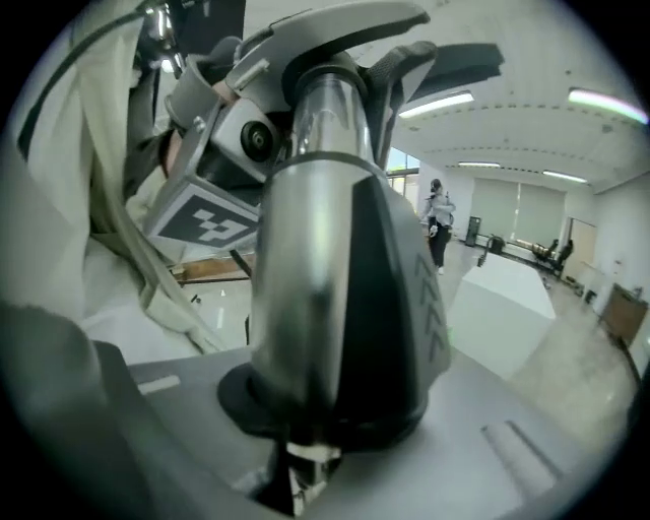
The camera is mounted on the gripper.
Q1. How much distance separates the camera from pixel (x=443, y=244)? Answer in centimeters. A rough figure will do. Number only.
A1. 211

